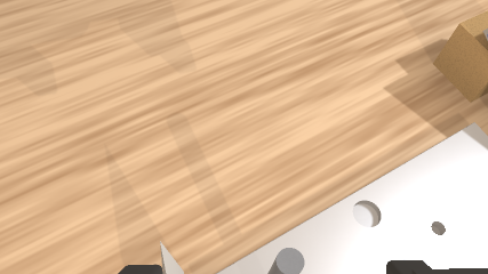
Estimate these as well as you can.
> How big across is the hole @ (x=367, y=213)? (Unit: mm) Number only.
17
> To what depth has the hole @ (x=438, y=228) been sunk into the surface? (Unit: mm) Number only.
7
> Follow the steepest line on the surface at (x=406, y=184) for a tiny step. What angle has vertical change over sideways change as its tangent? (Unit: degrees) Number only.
0
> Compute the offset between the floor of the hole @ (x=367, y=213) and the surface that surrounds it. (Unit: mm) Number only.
5
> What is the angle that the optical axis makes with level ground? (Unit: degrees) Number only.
55
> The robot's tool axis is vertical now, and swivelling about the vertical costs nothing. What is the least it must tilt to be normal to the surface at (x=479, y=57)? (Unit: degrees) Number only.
90
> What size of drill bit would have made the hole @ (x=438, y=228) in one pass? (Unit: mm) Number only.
9
